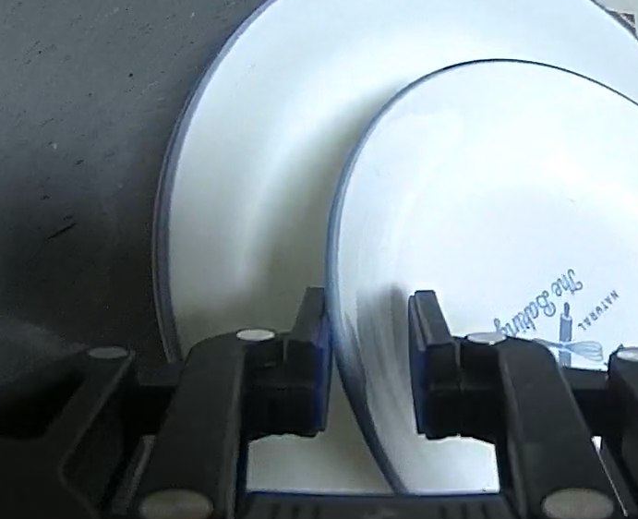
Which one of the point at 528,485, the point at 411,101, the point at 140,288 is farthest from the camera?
the point at 140,288

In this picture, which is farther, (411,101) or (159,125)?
(159,125)

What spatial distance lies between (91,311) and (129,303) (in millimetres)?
12

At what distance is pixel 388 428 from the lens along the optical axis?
5.75 inches

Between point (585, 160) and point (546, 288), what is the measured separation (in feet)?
0.147

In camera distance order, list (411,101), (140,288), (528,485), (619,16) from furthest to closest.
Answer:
(619,16), (140,288), (411,101), (528,485)

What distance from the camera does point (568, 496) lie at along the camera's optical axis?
0.065 meters

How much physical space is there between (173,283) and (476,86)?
0.102 meters

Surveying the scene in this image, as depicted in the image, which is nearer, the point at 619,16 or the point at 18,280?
the point at 18,280

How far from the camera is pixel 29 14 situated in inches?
7.93

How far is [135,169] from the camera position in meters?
0.205

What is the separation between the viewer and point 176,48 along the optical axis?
0.710ft

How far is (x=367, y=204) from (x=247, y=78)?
4.4 centimetres

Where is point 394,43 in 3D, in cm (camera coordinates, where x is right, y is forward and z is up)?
(2.2, 19.4, 6.3)

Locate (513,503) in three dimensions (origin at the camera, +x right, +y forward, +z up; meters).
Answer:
(0.019, 0.066, -0.026)

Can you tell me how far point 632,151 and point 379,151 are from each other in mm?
92

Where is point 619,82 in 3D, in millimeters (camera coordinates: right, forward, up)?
(105, 218, 60)

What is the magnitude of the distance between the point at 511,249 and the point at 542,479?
0.132 meters

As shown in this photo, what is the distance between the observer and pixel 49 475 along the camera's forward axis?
68mm

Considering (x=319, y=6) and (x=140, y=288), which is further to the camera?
(x=140, y=288)

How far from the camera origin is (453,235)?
0.612 ft

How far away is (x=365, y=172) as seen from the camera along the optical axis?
6.62 inches

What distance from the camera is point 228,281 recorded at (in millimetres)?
166
